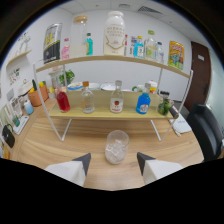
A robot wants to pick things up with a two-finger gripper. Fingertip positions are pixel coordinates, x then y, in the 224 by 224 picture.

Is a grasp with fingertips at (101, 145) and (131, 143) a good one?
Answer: Yes

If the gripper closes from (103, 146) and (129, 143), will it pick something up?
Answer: Yes

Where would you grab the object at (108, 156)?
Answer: [[103, 142], [131, 146]]

